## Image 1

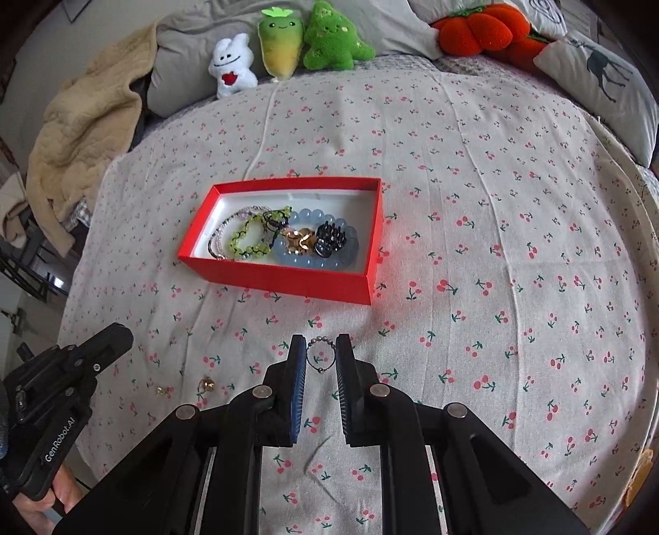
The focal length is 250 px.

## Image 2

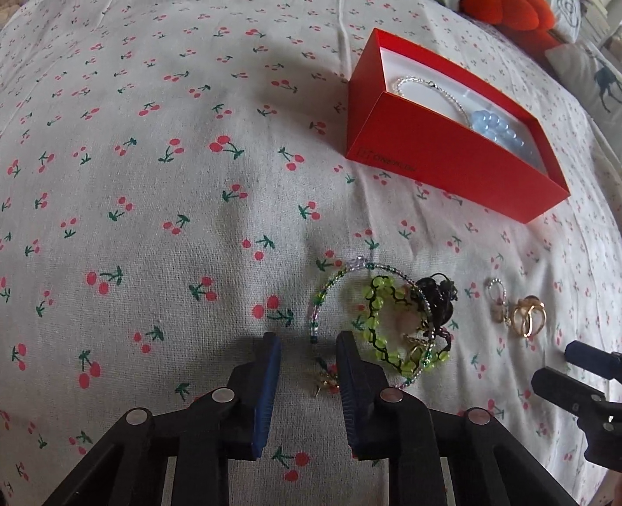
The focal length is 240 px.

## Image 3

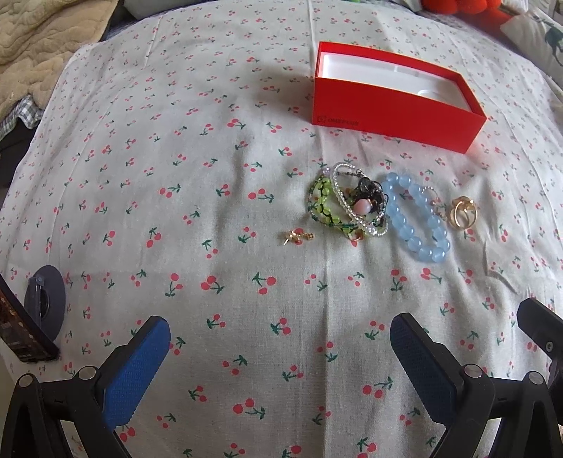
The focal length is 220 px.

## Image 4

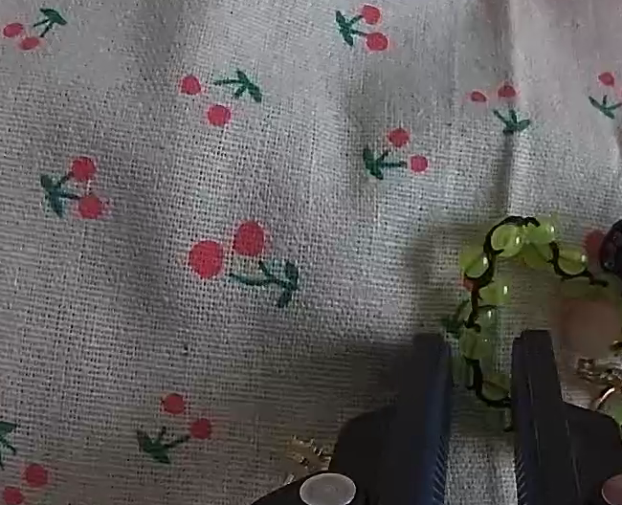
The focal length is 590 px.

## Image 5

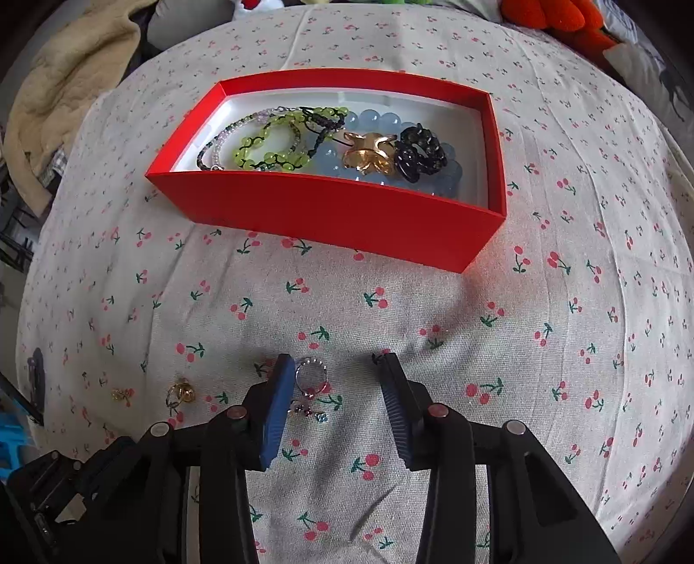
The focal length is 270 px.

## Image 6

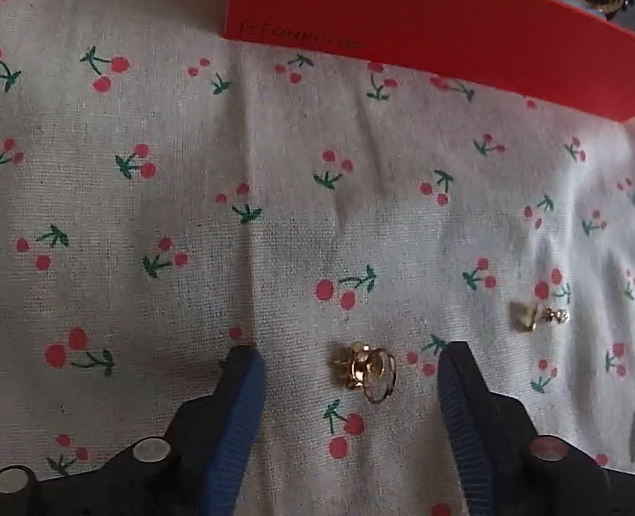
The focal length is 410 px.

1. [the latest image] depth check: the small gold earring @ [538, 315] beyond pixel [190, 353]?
Yes.
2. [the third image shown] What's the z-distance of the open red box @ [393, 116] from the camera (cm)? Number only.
21.3
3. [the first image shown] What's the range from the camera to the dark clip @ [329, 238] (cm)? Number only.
19.2
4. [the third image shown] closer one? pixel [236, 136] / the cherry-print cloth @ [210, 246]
cherry-print cloth @ [210, 246]
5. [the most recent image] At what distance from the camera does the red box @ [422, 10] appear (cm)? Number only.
12.7
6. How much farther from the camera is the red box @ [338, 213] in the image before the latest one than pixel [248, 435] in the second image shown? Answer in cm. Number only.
4.6
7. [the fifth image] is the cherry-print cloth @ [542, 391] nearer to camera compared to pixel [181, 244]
Yes.
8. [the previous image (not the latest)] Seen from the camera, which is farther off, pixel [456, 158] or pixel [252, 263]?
pixel [252, 263]
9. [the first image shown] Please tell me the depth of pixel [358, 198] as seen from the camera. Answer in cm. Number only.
21.2
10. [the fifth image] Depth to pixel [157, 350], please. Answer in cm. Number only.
13.1
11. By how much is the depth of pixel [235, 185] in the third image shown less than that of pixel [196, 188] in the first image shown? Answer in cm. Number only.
13.3
